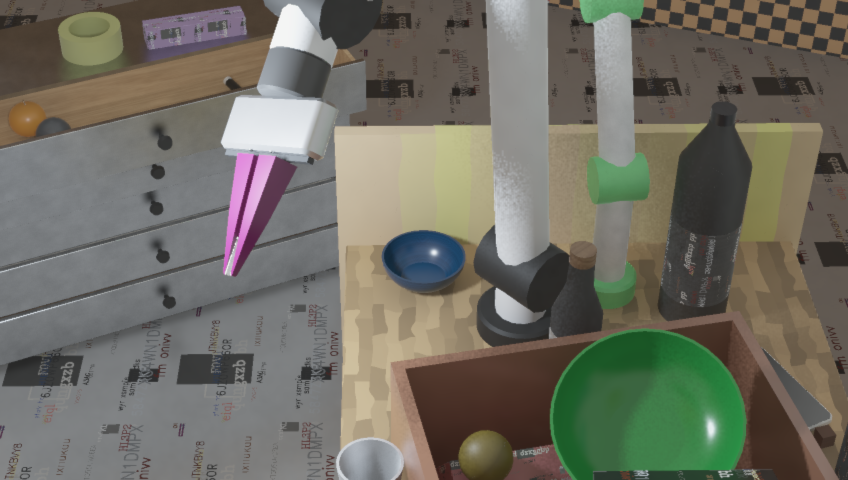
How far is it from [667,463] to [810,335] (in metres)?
0.43

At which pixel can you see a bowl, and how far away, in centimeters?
(423,260), 194.2 centimeters

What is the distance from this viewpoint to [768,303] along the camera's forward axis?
188.7cm

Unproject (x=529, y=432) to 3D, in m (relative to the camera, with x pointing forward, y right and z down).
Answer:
(1.647, 0.121, 0.220)

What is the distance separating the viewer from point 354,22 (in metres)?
1.44

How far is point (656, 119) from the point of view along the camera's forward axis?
3654mm

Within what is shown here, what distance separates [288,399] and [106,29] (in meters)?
0.80

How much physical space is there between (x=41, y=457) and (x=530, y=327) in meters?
1.31

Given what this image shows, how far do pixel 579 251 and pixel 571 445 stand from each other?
22.7cm

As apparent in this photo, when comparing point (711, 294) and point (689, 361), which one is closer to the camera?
point (689, 361)

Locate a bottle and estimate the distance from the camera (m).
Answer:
(705, 220), 1.735 m

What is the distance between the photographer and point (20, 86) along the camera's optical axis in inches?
102.64

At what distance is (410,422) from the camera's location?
1.48m

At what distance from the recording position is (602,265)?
184.9 cm

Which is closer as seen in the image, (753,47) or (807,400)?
(807,400)

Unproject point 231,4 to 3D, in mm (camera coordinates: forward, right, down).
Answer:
(2846, -381, -466)

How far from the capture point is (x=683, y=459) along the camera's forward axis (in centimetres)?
149.7

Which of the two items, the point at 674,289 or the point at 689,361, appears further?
the point at 674,289

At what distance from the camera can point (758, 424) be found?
5.157 ft
